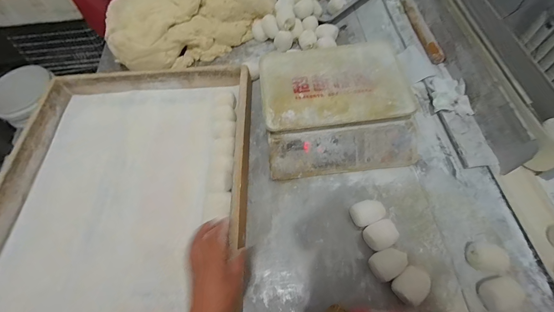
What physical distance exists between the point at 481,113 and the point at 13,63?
2196 mm

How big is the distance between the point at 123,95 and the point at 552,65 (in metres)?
1.825

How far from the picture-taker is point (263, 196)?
2.032 feet

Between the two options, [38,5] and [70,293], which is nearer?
[70,293]

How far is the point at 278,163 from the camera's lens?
2.020ft

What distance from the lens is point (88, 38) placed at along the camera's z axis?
1526 mm

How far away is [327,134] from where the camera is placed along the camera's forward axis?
60.0 centimetres

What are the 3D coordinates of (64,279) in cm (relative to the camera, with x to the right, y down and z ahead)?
(-43.3, 25.2, 55.5)

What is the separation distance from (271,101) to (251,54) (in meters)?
0.306

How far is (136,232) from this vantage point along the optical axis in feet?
1.935

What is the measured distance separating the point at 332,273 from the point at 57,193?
2.129 feet

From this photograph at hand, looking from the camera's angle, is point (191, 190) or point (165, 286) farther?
point (191, 190)

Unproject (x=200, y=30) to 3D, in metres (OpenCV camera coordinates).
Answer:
(-0.225, -0.367, 0.800)

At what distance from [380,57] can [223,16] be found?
463mm

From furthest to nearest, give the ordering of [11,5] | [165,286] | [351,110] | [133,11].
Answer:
[11,5]
[133,11]
[351,110]
[165,286]

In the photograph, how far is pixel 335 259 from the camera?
0.545m

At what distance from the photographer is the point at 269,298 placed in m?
0.524

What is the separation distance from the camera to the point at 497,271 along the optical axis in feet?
1.635

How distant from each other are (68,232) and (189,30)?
1.972ft

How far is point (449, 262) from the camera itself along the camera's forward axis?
1.717 ft

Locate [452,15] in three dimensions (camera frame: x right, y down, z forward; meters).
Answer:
(0.486, -0.389, 0.755)

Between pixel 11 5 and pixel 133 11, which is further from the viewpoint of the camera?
pixel 11 5

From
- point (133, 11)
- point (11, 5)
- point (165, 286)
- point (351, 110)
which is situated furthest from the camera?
point (11, 5)
